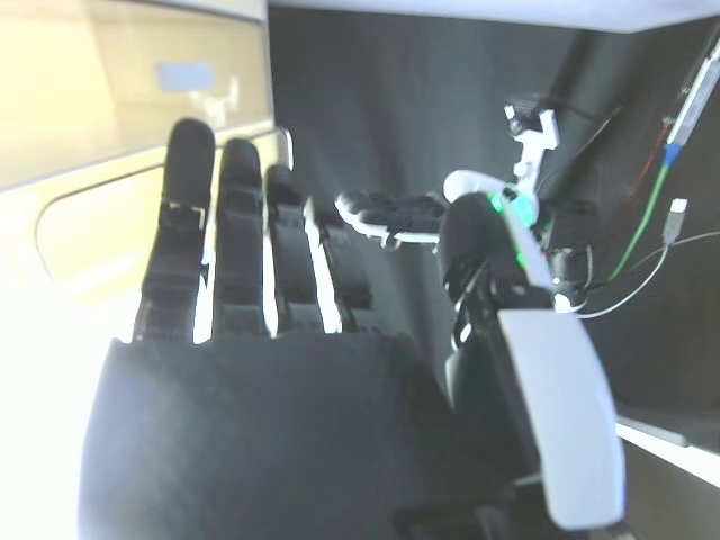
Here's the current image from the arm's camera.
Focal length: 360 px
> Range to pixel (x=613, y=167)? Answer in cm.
Around 76.4 cm.
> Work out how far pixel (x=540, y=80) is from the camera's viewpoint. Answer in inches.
Around 28.2 in.
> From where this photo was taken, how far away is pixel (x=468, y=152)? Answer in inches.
Around 32.7 in.
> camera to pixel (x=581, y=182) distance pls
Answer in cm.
Around 79.9 cm.
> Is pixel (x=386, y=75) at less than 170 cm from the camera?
Yes.
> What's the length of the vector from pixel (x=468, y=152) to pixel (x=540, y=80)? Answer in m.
Around 0.200 m.
